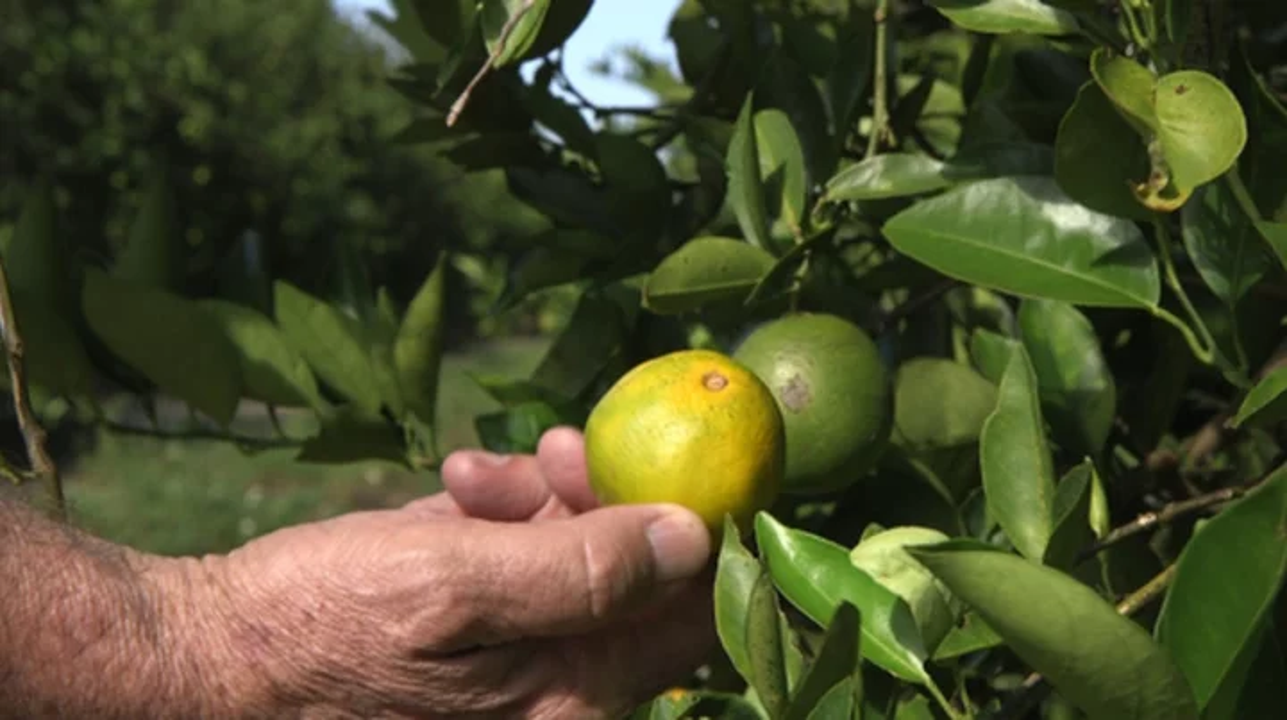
Q1. How far does the twig located at <201, 436> lie from the point of view of this shot?
A1. approximately 97.6 centimeters

Q2. Tell me if the green leaf located at <1030, 245> would slide into a 6 centimeters opening without touching the sides. Answer yes or no.
A2. yes

Q3. 2.9 centimeters of clearance, enough for the yellow-orange citrus fruit located at <689, 438>? Answer yes or no.
A3. no

Q4. How much distance separates the camera from the yellow-orange citrus fruit located at <689, 438>?
A4. approximately 78.4 centimeters

